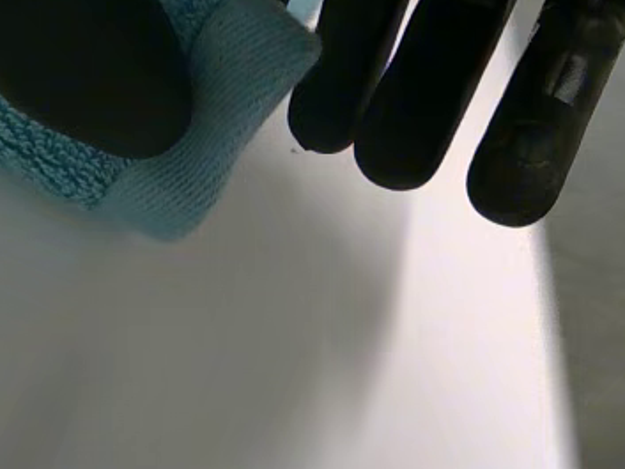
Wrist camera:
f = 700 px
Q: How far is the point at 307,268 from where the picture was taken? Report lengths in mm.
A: Maybe 180 millimeters.
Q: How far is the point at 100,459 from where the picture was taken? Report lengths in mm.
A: Maybe 126 millimeters.
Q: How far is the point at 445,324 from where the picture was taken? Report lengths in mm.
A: Maybe 202 millimeters.
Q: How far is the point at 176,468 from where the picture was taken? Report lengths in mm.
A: Maybe 134 millimeters.
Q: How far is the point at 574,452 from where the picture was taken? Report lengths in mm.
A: Maybe 989 millimeters.
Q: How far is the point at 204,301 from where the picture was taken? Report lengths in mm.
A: Maybe 155 millimeters.
